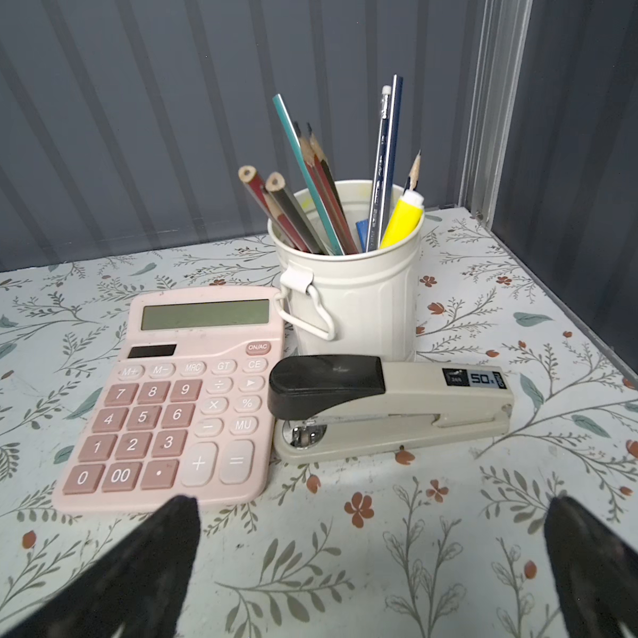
1. Is the pink calculator inside 30 cm of the manipulator's finger tips?
Yes.
2. Side offset from my fingertips to the key at (201, 455)? A rough figure will do.
It comes to 10 cm to the left.
3. What's the approach-axis offset to the key at (201, 455) from the fingertips? A rough figure will do.
9 cm ahead.
4. Relative to the gripper, is the stapler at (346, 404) on the left?
Yes.
5. Depth reading at the stapler? A rough figure will do.
It's about 20 cm away.
